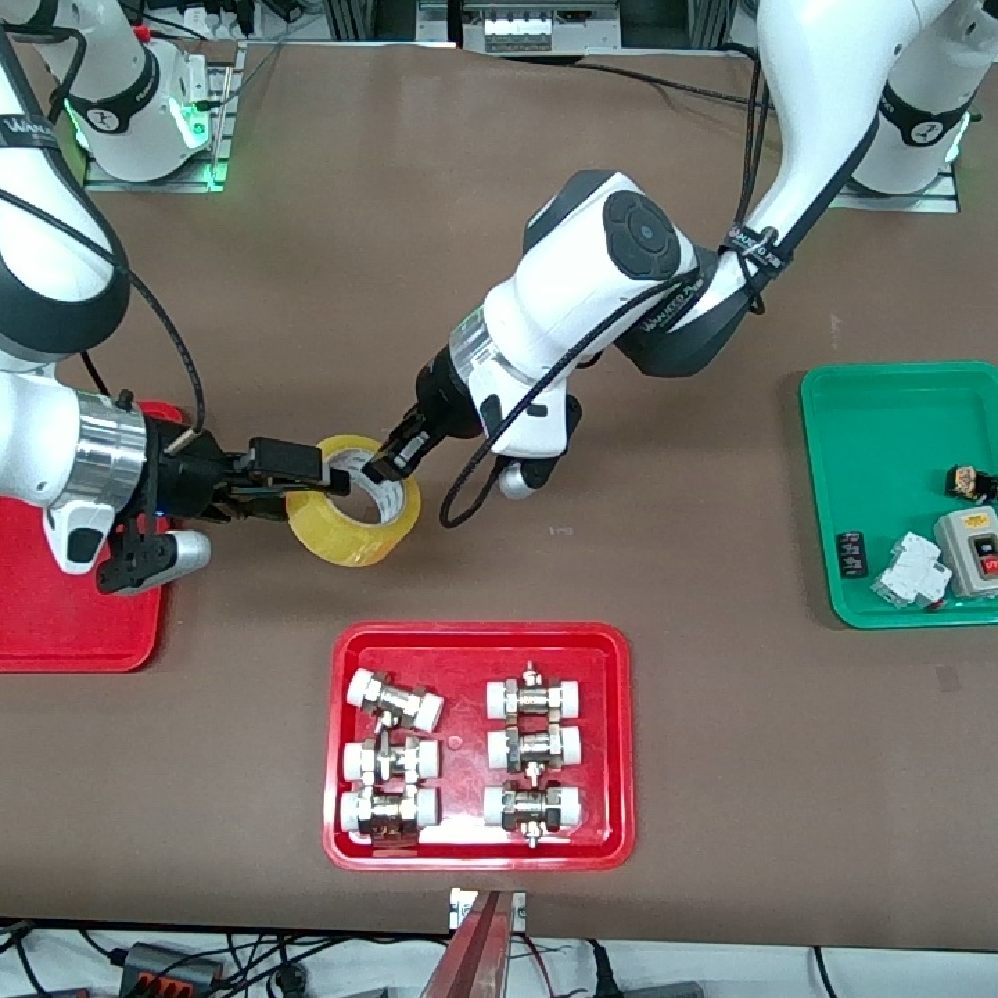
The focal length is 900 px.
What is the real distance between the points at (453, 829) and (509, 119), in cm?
95.8
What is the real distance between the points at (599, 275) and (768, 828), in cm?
68.5
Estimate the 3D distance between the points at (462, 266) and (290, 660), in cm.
56.4
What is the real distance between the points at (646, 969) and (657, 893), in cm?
7.6
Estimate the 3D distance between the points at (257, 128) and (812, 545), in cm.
96.3
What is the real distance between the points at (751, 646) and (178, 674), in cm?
66.9
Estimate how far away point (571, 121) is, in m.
1.292
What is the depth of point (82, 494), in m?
0.633
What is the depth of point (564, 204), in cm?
65.7
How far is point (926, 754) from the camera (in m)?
1.016
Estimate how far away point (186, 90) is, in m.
1.263
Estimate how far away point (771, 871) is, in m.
0.979
